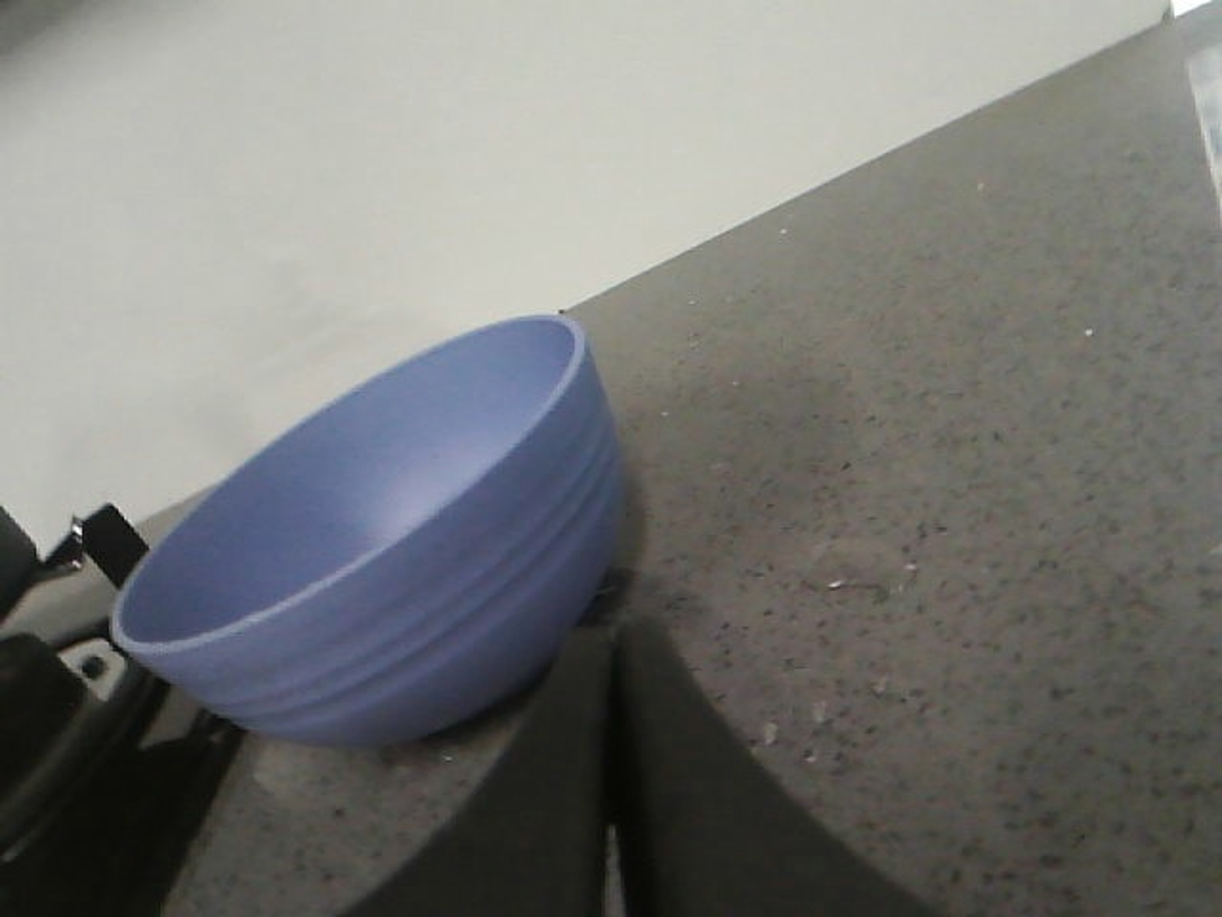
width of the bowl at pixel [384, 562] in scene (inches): 5
